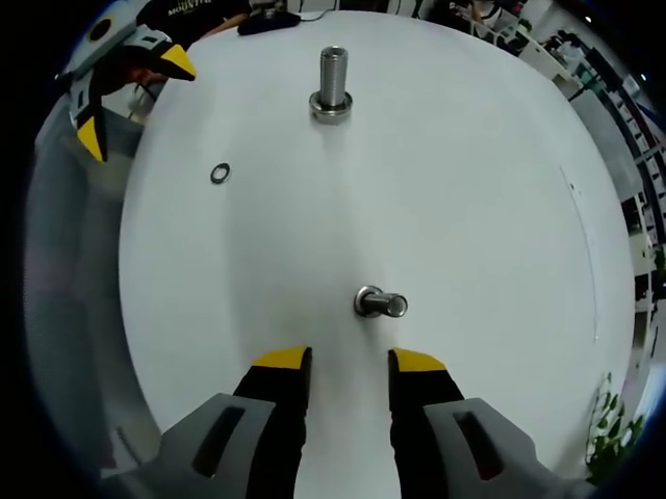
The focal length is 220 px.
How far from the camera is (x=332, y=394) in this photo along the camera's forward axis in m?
0.124

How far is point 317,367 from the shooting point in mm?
128

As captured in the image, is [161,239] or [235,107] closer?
[161,239]

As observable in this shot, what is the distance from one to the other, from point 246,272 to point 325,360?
7.7 centimetres

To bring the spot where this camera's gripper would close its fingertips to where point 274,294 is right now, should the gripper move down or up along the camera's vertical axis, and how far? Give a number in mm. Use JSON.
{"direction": "up", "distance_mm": 36}

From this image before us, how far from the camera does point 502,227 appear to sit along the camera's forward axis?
0.156m

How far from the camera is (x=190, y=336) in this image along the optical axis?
0.125 meters

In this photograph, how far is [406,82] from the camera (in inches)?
7.31

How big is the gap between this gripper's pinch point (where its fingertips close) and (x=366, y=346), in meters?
0.015

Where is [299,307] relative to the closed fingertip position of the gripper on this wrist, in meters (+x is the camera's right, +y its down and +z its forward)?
(-0.030, -0.028, 0.009)

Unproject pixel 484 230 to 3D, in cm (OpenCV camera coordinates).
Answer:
(11.9, -1.9, 15.4)

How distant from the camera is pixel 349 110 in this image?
0.501 feet

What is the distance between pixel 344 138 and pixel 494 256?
15.6 cm

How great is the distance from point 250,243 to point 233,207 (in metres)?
0.032

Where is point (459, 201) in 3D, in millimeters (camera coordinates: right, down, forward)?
(96, -43, 157)

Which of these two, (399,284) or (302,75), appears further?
(302,75)

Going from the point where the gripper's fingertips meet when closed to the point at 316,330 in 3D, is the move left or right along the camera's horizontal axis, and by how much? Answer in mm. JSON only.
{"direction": "left", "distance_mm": 19}

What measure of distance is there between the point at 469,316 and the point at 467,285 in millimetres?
24

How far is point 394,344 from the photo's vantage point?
0.133 meters

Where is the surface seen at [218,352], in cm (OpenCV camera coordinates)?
(-8.5, 6.9, 12.5)

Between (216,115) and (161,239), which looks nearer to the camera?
(161,239)

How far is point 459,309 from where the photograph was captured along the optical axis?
0.460 ft

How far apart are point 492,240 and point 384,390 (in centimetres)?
14.4

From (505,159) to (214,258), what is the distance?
0.289m

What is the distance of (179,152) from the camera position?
0.153 m
